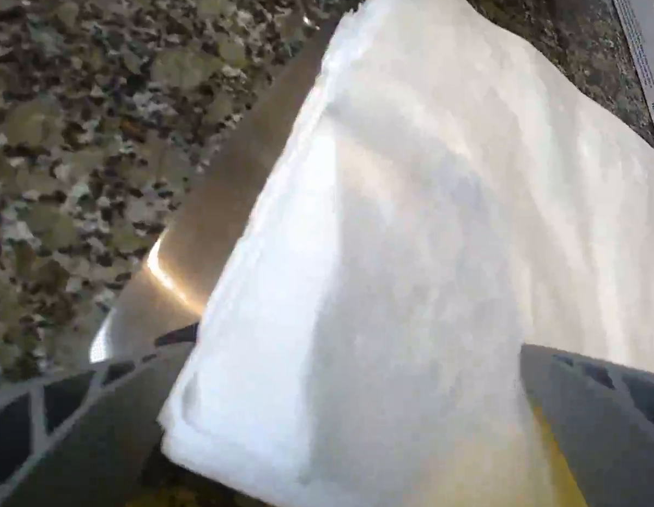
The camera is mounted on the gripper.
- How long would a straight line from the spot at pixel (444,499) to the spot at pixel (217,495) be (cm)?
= 5.7
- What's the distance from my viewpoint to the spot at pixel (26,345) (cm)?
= 11.9
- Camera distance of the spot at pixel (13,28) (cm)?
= 14.3
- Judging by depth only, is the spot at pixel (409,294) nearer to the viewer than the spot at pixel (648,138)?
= yes
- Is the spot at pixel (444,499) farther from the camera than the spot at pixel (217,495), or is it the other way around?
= spot at pixel (217,495)
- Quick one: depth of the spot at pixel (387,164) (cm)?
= 12.0
